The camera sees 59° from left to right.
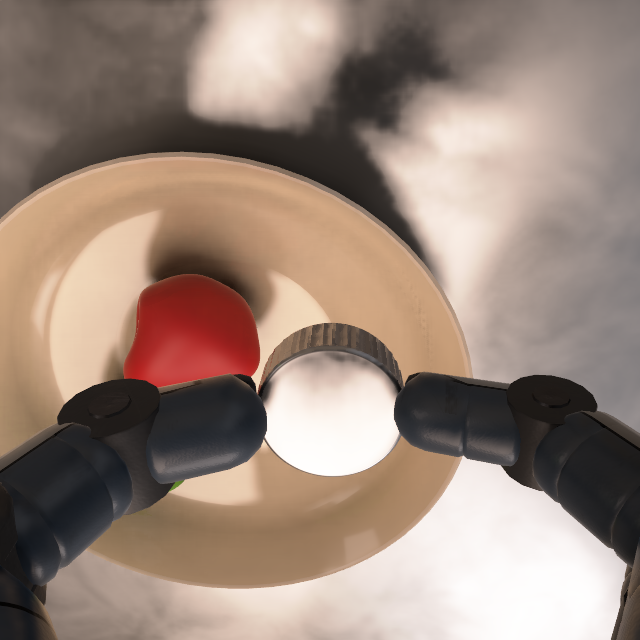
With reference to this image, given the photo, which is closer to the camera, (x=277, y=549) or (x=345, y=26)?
(x=345, y=26)

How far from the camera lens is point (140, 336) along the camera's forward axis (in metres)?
0.222

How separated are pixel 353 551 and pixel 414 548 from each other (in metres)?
0.079

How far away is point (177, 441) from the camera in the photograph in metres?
0.108

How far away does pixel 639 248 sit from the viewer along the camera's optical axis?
0.253m

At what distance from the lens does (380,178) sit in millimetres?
242

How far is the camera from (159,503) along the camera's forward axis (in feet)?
1.005

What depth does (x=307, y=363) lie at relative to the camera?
0.122m

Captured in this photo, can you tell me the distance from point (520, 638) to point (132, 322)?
329 mm

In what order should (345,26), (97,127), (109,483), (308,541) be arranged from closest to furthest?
1. (109,483)
2. (345,26)
3. (97,127)
4. (308,541)

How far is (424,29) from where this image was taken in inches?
8.48

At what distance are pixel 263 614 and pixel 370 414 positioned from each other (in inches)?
12.32

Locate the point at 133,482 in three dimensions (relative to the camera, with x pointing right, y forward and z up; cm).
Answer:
(-3.5, 10.8, -3.1)

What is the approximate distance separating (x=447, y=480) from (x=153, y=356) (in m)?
0.138

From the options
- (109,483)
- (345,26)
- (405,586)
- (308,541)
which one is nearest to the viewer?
(109,483)

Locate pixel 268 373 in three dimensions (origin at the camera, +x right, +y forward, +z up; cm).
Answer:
(-1.1, 12.4, -1.2)

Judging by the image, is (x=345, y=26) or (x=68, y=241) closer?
(x=345, y=26)

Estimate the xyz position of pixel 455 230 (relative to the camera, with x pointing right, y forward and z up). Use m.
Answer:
(0.060, 0.252, 0.040)

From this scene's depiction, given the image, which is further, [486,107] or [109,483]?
[486,107]

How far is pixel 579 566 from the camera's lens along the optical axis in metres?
0.348

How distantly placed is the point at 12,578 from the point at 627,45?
252 millimetres

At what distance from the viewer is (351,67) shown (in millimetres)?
222

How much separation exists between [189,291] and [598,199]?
0.177 metres
